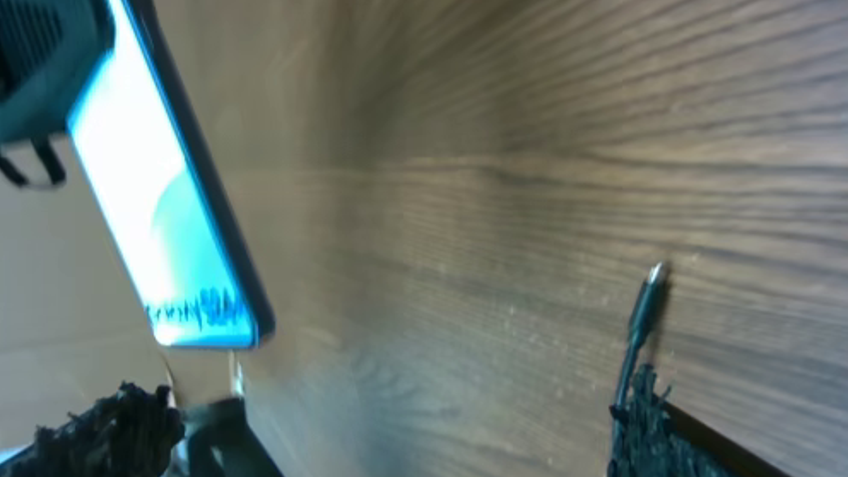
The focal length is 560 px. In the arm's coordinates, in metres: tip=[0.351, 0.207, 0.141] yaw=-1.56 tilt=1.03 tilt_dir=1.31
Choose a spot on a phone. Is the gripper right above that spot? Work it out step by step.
Phone: pixel (135, 134)
Where the gripper would land: (812, 280)
Gap right in the picture ≈ -0.108 m
Gap up in the picture ≈ 0.044 m
Picture right, in the arm's axes = (cos(yaw), sin(yaw)) = (cos(-1.56), sin(-1.56)) = (0.011, -1.000)
Picture up, in the arm's axes = (-sin(yaw), cos(yaw)) = (1.000, 0.011)
Move = gap right * picture right + gap up * picture up = -0.108 * (0.011, -1.000) + 0.044 * (1.000, 0.011) = (0.043, 0.108) m
Target = tip + move = (0.351, 0.207) + (0.043, 0.108) = (0.394, 0.315) m
Distance to move = sqrt(0.043^2 + 0.108^2) = 0.116 m
Lined up (within 0.02 m)? 0.116 >= 0.02, so no
